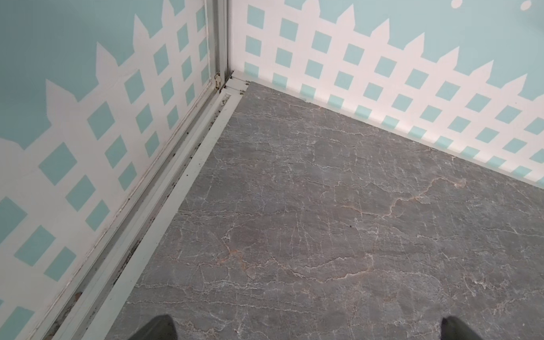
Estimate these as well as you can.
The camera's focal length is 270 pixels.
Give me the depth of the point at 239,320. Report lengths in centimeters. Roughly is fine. 29 centimeters
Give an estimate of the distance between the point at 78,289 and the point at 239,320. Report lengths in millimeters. 193 millimeters
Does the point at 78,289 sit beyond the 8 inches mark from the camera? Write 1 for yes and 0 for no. 1
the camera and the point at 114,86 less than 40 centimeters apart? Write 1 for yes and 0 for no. 1
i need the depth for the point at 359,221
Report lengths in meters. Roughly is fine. 0.38 meters
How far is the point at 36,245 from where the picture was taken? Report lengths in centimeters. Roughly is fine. 28 centimeters
